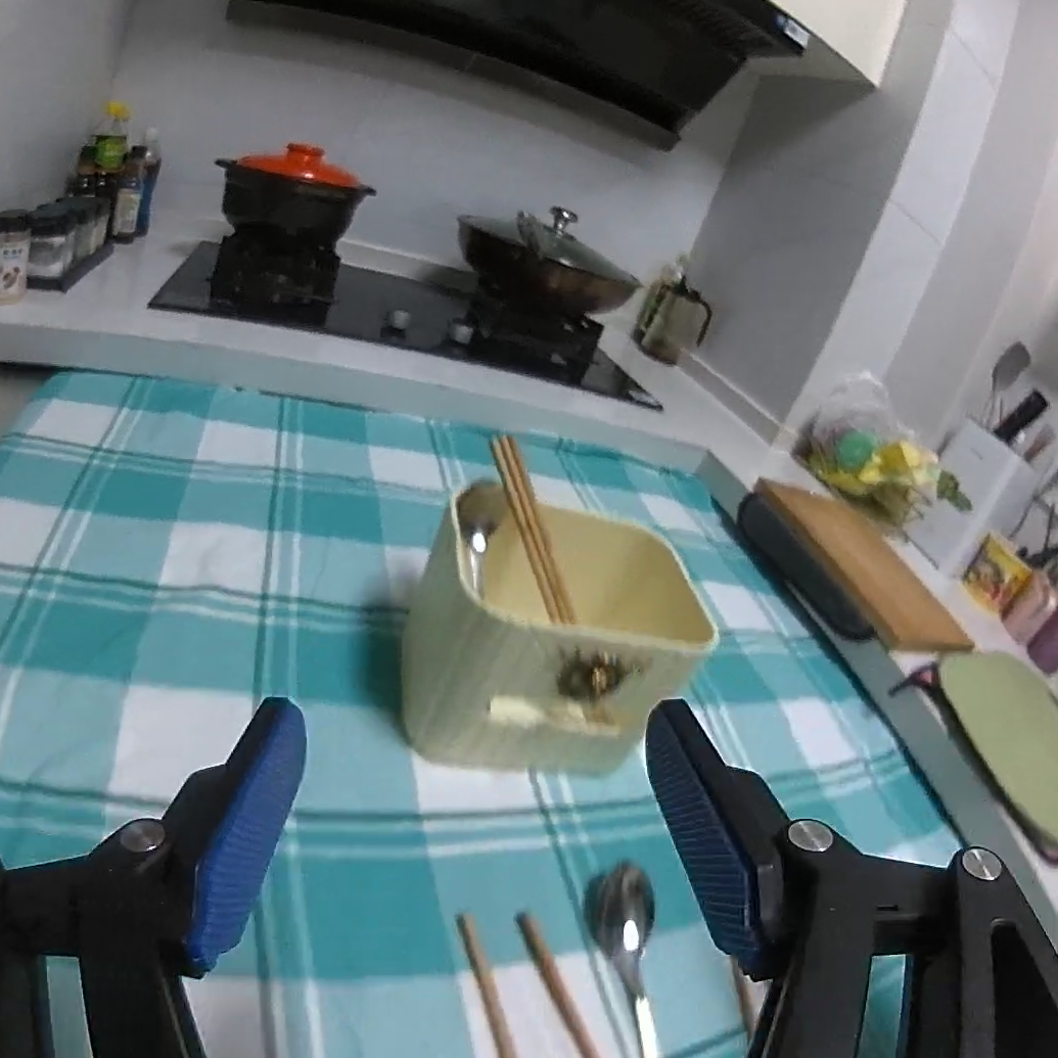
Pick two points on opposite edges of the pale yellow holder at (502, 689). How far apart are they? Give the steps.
Physical size ≈ 17.4 cm
Edge pixels: (547, 770), (572, 512)
Apparent size = sqrt((572 - 547)^2 + (770 - 512)^2) = 259 px
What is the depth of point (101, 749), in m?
0.297
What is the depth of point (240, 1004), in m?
0.218
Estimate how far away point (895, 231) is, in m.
0.799
